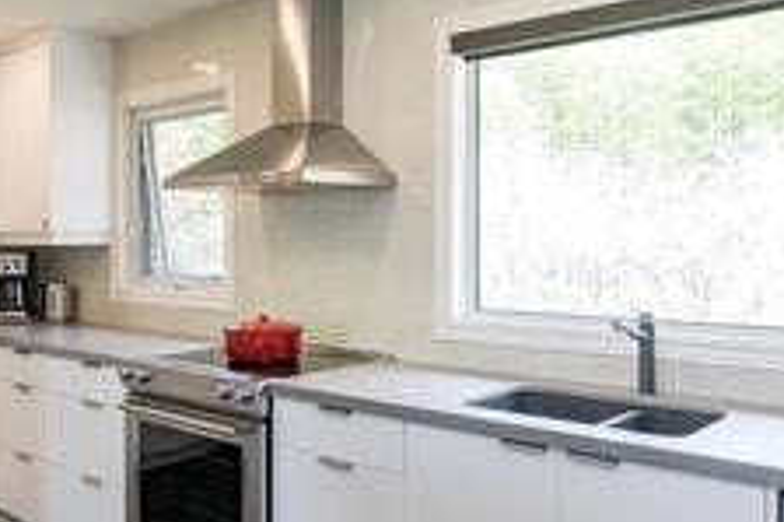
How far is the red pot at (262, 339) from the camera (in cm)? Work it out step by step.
Opposite edges: (221, 342), (303, 342)
Actual span ≈ 30.3 cm
Span in the image = 303 - 221 = 82 px
Focal length ≈ 820 px
Depth = focal length * actual span / span in the image = 820 * 30.3 / 82 = 303.0 cm
